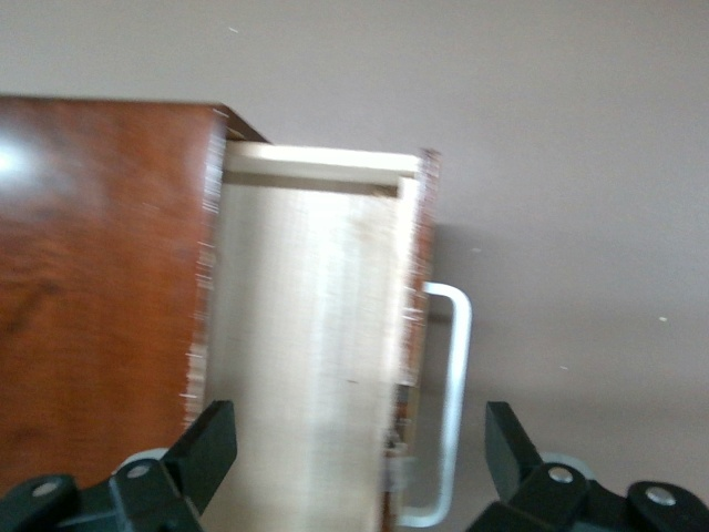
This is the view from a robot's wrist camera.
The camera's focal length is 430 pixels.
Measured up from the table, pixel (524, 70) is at 0.000 metres.
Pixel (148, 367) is 0.209 metres above the table.
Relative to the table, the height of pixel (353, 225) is 0.156 metres.
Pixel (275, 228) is 0.159 metres above the table.
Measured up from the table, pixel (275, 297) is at 0.156 metres.
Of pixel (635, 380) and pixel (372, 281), pixel (372, 281) is higher.
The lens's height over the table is 0.443 metres.
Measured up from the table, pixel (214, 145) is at 0.207 metres.
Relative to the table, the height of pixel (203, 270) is 0.208 metres.
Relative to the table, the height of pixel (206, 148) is 0.208 metres.
